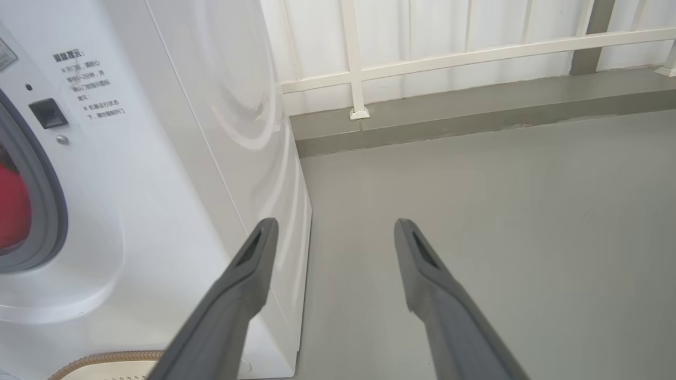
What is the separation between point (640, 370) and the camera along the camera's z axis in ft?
1.308

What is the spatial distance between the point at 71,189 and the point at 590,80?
141.2 cm

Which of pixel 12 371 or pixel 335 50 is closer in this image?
pixel 12 371

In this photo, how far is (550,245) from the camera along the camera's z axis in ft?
1.928

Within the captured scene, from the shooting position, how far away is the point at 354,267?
620mm

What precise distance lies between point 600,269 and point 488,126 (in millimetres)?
559

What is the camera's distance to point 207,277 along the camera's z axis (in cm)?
29.8

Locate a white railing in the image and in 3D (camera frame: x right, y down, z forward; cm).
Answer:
[452, 59], at (37.0, -42.1, 94.4)

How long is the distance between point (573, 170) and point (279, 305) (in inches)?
30.79

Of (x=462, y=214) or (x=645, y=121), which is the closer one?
(x=462, y=214)

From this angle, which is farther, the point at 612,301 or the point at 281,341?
the point at 612,301

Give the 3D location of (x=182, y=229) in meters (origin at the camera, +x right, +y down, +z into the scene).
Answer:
(-0.140, 0.035, 0.258)

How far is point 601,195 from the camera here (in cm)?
66.5

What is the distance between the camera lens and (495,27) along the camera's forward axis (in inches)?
37.72

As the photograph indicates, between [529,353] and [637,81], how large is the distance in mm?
1061

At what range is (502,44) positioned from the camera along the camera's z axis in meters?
0.988

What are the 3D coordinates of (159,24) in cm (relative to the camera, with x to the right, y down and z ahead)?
(-13.5, -12.6, 20.9)

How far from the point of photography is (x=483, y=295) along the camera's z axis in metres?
0.529
